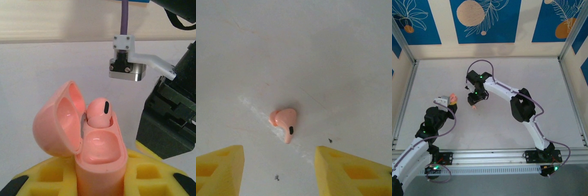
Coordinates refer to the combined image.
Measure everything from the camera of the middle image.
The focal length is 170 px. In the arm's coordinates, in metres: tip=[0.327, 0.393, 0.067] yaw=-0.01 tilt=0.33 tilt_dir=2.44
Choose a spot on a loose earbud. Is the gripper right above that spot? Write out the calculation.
Loose earbud: at (284, 122)
Where the gripper would land: (292, 122)
Error right in the image: about -0.007 m
Error up in the image: about 0.000 m
Image right, in the arm's axes = (cos(yaw), sin(yaw)) = (cos(-0.01), sin(-0.01)) = (1.000, -0.010)
Image up, in the arm's axes = (-sin(yaw), cos(yaw)) = (0.010, 1.000)
Move = error right * image right + error up * image up = -0.007 * (1.000, -0.010) + 0.000 * (0.010, 1.000) = (-0.007, 0.000) m
Target = tip + move = (0.327, 0.393) + (-0.007, 0.000) = (0.320, 0.393) m
Distance to move = sqrt((-0.007)^2 + 0.000^2) = 0.007 m
Lined up (within 0.02 m)? 0.007 < 0.02, so yes
